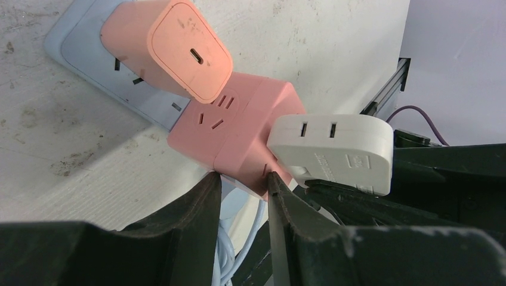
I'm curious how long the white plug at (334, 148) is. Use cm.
Around 5.6cm, longest side.
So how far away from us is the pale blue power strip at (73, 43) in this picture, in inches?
It's roughly 5.1in from the lens.
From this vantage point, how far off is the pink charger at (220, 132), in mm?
139mm.
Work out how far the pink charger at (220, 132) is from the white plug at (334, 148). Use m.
0.060m
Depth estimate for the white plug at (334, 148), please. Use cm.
I'd say 11.1cm.
